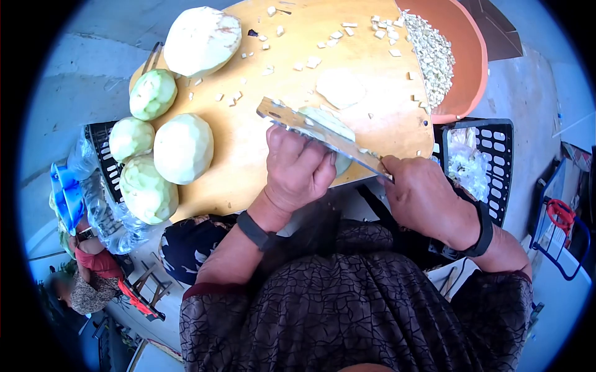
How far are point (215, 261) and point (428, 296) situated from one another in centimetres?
29.9

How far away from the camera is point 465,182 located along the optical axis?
1.797 ft

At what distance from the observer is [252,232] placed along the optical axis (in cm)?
24.8

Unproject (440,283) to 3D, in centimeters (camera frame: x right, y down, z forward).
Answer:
(77.9, 57.7, 88.5)

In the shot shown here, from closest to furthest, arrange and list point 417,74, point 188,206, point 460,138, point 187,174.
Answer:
point 187,174 → point 417,74 → point 188,206 → point 460,138

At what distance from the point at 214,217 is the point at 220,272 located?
0.419ft

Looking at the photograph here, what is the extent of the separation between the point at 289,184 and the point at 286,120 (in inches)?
3.17

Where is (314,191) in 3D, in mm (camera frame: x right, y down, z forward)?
(1, 2, 242)

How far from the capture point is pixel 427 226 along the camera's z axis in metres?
0.165

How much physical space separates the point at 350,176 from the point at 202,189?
28.5 centimetres

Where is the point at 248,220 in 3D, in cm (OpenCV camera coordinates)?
(-9.4, 4.4, 25.9)

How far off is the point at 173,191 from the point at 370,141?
363 millimetres

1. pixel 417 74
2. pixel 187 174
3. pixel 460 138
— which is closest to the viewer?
pixel 187 174

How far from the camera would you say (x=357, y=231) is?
13.61 inches

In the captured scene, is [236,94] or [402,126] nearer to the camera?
[236,94]

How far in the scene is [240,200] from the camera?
0.343 m

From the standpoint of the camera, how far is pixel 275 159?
0.702 feet

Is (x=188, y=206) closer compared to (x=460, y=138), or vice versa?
(x=188, y=206)

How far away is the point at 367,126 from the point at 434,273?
101.1 centimetres

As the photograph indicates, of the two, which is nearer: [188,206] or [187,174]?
[187,174]

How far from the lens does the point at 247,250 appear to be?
250 millimetres

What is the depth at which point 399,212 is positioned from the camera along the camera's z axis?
18.5 centimetres

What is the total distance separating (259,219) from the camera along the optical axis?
257 millimetres
